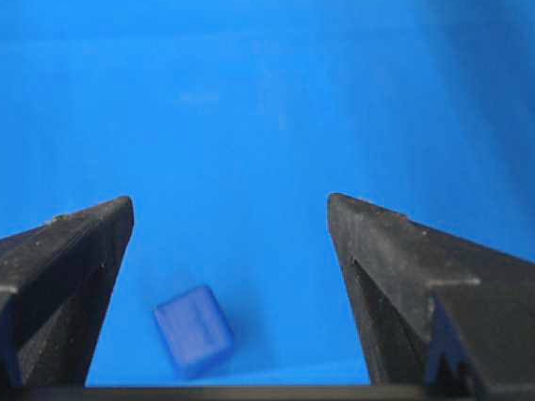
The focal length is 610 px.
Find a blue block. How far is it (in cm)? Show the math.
Location: (190, 320)
Edge pixels: (178, 297), (211, 366)
Size in the image = √((211 - 178)² + (366 - 297)²) = 76 px
Real size ≈ 4.8 cm
Distance = focal length · real size / size in the image = 610 · 4.8 / 76 = 38.5 cm
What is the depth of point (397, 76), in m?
0.515
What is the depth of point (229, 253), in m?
0.437
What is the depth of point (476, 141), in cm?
48.8
